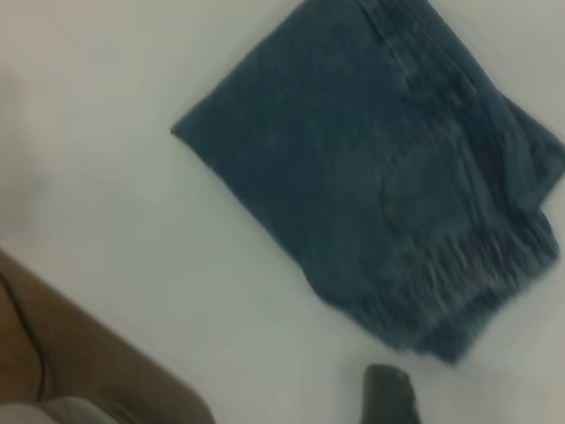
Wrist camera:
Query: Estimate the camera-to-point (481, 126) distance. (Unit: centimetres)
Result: 49.7 centimetres
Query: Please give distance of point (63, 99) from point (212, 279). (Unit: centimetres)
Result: 18.5 centimetres
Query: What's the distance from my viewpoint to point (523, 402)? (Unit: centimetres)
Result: 48.5 centimetres
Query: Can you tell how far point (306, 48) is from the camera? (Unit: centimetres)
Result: 52.0 centimetres
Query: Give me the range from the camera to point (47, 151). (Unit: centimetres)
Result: 53.7 centimetres
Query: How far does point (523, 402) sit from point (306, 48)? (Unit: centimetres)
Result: 30.1 centimetres
